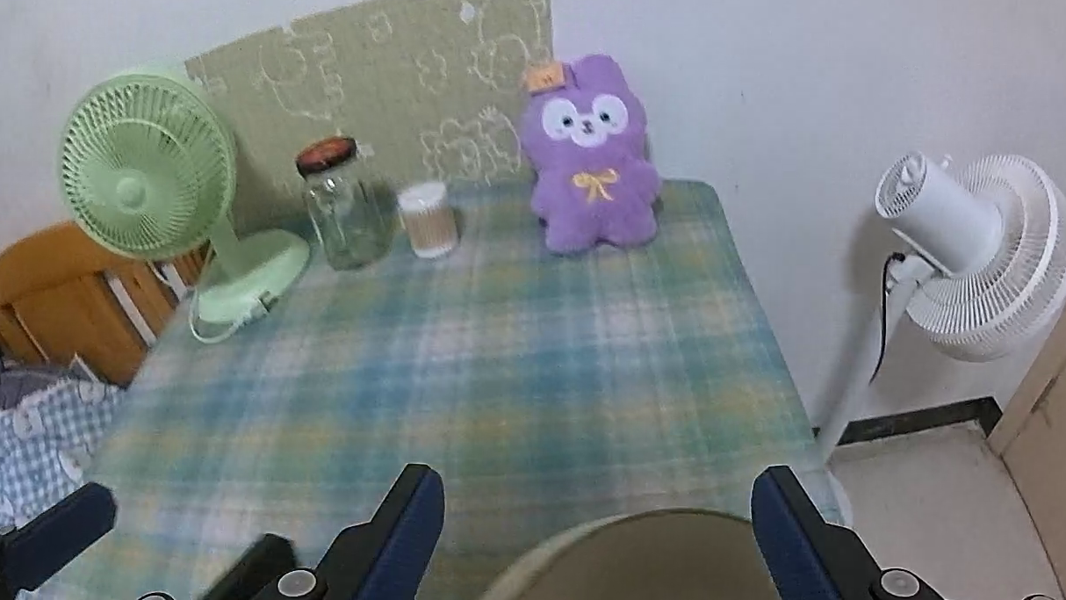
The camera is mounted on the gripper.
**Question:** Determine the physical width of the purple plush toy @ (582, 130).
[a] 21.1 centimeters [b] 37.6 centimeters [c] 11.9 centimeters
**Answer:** c

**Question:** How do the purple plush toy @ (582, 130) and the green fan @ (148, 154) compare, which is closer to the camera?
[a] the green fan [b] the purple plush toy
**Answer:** a

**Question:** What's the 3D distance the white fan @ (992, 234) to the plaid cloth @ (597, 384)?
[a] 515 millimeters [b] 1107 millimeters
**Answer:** a

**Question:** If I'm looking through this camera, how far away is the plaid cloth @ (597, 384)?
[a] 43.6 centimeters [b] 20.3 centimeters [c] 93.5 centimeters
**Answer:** a

